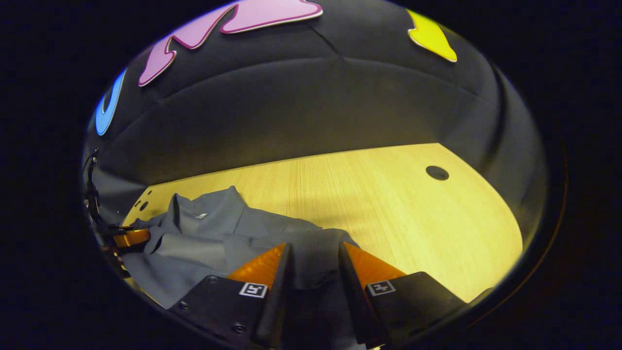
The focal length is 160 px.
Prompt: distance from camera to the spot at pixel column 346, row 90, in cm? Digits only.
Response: 22.1

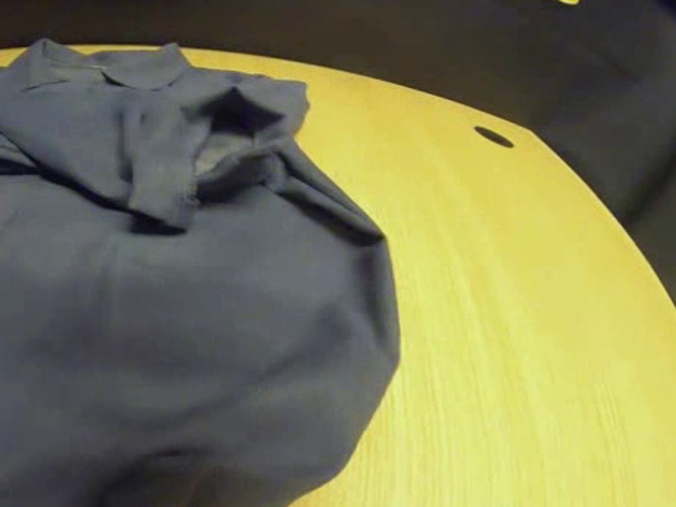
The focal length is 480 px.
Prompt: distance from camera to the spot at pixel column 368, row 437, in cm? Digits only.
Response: 17.1

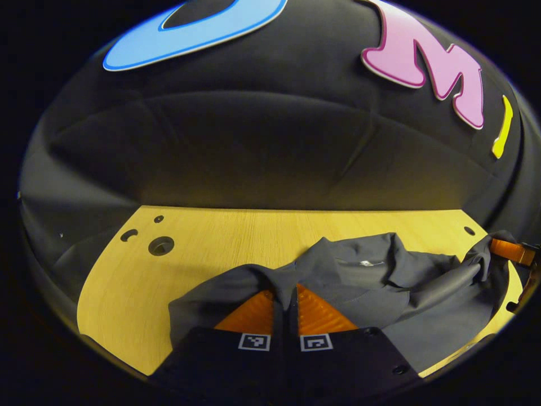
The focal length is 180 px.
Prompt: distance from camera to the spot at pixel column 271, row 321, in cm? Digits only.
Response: 7.8

